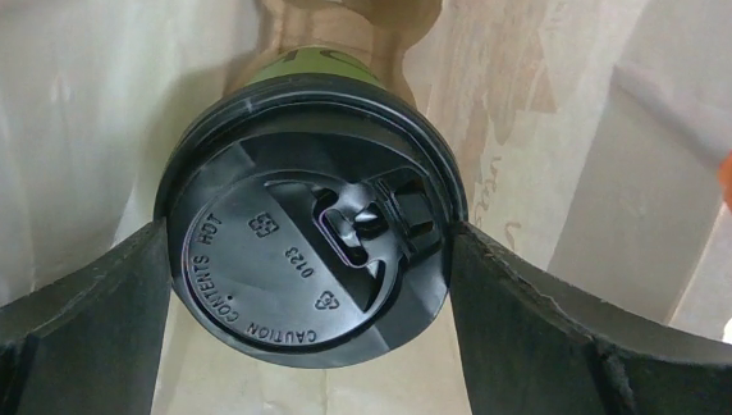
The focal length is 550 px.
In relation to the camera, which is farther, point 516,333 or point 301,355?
point 301,355

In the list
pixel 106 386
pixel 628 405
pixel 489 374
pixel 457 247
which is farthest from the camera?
pixel 457 247

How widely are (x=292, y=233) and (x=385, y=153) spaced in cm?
3.2

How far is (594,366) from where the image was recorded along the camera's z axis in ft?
0.24

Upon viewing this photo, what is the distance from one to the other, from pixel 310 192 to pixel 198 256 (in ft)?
0.12

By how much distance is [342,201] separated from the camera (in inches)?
5.37

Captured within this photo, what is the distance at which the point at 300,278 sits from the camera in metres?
0.15

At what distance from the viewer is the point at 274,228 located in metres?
0.14

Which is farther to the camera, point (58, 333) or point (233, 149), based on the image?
point (233, 149)

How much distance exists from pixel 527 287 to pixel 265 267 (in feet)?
0.23

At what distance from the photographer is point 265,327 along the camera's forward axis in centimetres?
15.3

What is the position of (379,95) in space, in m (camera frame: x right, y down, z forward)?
(0.003, -0.028, 0.138)

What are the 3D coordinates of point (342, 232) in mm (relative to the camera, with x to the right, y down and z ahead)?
(-6, 6, 140)

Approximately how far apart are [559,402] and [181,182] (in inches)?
3.84

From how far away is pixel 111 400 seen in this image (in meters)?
0.10

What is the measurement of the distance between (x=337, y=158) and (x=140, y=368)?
0.06m

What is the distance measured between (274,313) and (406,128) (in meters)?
0.06

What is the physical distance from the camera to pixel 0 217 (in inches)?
10.45

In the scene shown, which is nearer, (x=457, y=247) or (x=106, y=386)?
(x=106, y=386)

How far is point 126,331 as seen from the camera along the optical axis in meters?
0.10

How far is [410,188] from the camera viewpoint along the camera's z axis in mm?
137

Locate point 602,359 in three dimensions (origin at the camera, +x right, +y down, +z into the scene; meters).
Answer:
(0.029, 0.019, 0.072)

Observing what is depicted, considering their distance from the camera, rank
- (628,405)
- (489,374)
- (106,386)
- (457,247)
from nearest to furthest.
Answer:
(628,405)
(106,386)
(489,374)
(457,247)
